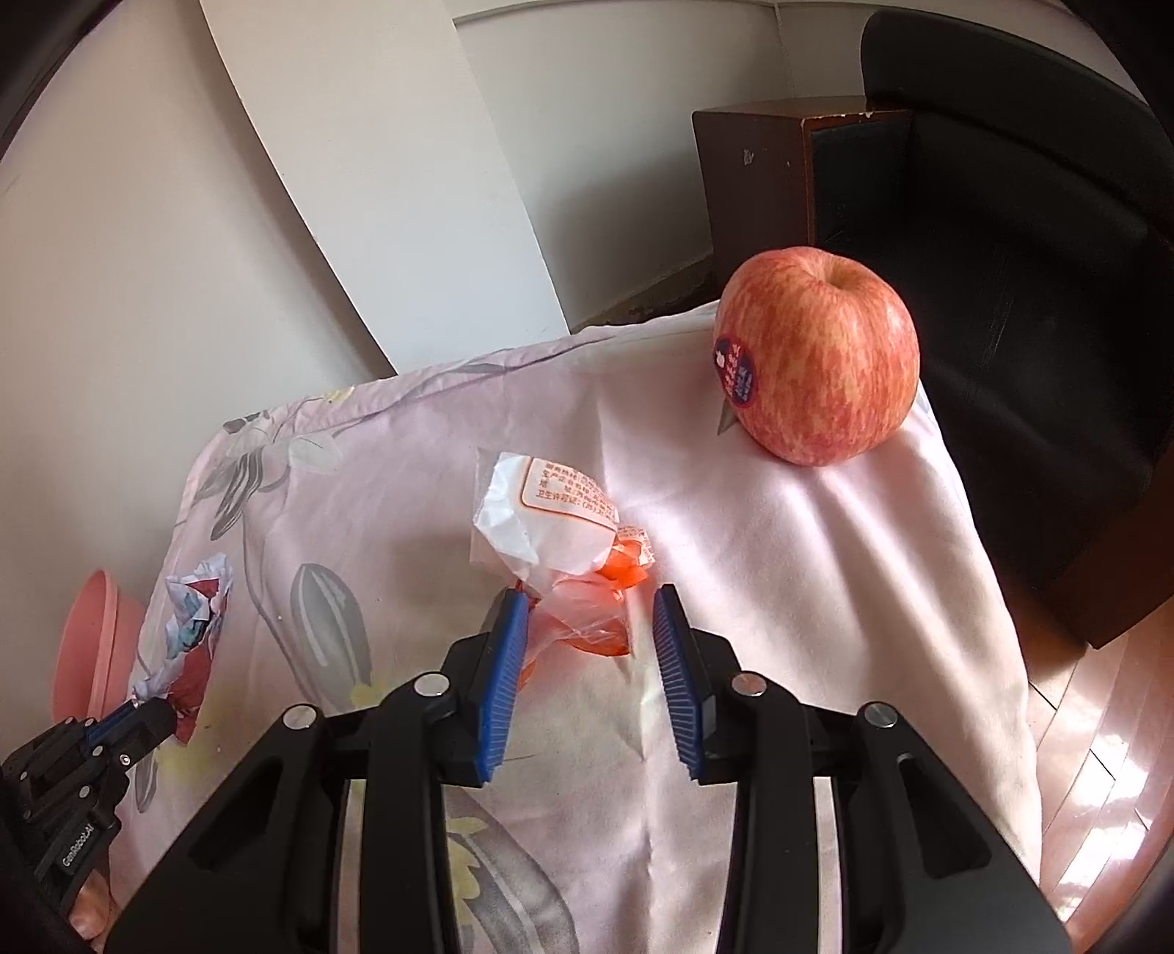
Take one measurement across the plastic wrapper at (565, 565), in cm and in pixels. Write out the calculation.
True span: about 5.3 cm
Edge pixels: (473, 562), (647, 569)
Span in the image = sqrt((647 - 473)^2 + (569 - 562)^2) = 174 px
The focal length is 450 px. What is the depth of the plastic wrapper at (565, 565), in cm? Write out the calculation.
Distance = focal length * true span / span in the image = 450 * 5.3 / 174 = 13.7 cm
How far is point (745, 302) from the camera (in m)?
0.136
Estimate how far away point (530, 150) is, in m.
0.689
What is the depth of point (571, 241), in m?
0.868
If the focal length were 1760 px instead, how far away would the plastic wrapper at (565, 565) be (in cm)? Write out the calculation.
Distance = focal length * true span / span in the image = 1760 * 5.3 / 174 = 53.6 cm
